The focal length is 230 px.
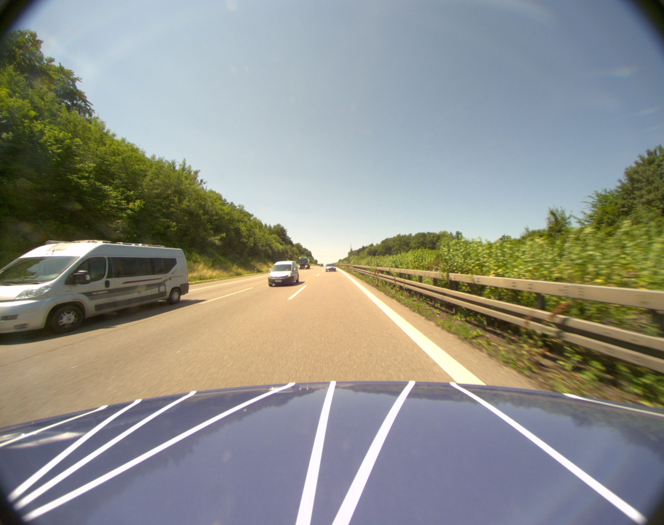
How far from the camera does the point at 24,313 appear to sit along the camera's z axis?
212 inches

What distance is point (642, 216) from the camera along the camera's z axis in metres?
19.1

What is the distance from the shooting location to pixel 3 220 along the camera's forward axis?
48.7 feet

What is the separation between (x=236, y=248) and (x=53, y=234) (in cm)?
3144

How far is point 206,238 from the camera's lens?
39.5 metres

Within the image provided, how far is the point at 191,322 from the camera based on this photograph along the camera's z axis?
7.24 meters

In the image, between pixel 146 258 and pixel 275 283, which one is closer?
pixel 146 258

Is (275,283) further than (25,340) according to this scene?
Yes

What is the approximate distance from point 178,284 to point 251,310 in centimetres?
410

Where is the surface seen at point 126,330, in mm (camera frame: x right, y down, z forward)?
(-5793, 1819, 6549)

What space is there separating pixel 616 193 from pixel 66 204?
1894 inches

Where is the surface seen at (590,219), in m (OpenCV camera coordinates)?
(26.56, -4.74, 24.07)

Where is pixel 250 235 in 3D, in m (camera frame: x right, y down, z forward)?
(-21.44, -7.73, 60.46)

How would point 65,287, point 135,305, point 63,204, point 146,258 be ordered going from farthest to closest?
point 63,204
point 146,258
point 135,305
point 65,287

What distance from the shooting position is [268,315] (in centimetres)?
777

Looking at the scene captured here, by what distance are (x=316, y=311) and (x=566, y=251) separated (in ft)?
22.7

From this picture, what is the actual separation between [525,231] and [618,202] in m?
9.96

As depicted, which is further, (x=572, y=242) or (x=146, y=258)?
(x=572, y=242)

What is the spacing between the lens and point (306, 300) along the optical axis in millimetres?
10449

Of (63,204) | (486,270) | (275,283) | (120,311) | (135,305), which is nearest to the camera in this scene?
(486,270)

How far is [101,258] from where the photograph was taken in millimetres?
6948

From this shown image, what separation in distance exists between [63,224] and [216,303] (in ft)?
60.7

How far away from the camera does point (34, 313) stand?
17.9ft
